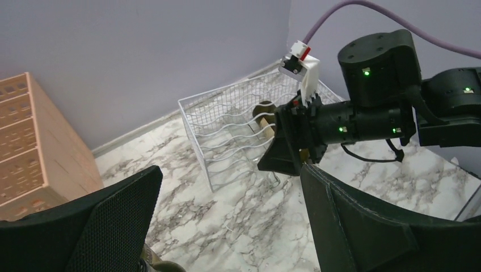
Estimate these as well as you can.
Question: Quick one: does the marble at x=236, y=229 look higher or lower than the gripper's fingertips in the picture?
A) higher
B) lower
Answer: B

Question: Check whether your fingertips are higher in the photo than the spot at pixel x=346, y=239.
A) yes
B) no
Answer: A

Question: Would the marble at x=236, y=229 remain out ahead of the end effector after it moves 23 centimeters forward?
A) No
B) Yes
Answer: A

